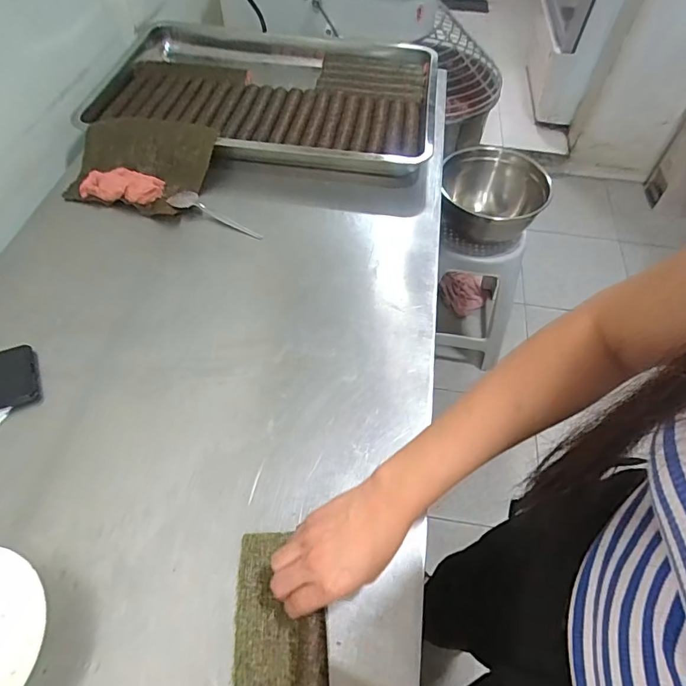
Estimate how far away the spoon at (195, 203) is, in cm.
68.4
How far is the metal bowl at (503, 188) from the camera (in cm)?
118.0
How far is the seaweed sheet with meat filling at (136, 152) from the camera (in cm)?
71.1
